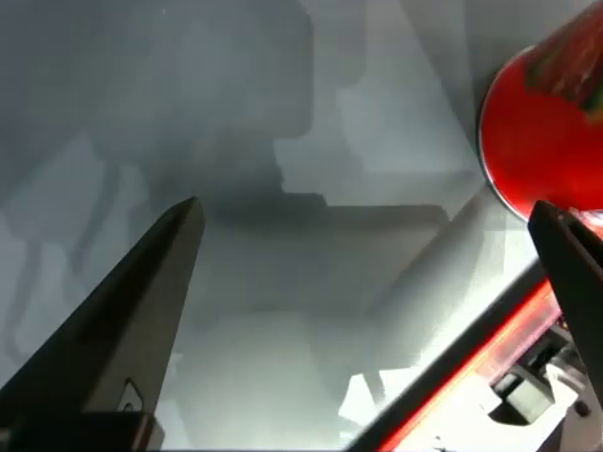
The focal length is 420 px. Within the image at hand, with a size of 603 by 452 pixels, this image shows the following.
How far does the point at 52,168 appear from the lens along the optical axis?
0.496 feet

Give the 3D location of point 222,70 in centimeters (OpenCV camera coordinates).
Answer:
(-2.7, -5.3, 14.9)

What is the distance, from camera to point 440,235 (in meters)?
0.15

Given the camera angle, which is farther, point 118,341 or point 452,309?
point 452,309

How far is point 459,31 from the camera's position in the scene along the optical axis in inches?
5.76

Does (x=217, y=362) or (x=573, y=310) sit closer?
(x=573, y=310)

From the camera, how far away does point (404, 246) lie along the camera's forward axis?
147 mm

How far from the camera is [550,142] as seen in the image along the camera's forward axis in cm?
11.2

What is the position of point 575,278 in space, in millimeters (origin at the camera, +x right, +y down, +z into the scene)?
(67, 13, 99)

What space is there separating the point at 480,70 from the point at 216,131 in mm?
96

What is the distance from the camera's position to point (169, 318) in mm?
103

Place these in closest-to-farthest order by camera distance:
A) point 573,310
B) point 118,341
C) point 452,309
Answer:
1. point 118,341
2. point 573,310
3. point 452,309

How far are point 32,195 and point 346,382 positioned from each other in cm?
12.5

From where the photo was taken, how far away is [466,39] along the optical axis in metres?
0.15

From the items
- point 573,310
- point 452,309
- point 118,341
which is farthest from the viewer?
point 452,309

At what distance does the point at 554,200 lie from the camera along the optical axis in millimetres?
122

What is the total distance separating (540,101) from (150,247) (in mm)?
111

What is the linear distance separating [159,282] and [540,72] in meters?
0.12

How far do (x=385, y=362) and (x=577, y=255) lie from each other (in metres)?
0.07

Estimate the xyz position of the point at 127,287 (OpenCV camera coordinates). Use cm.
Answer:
(-3.6, 1.3, 9.2)

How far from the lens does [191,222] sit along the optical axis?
120 mm
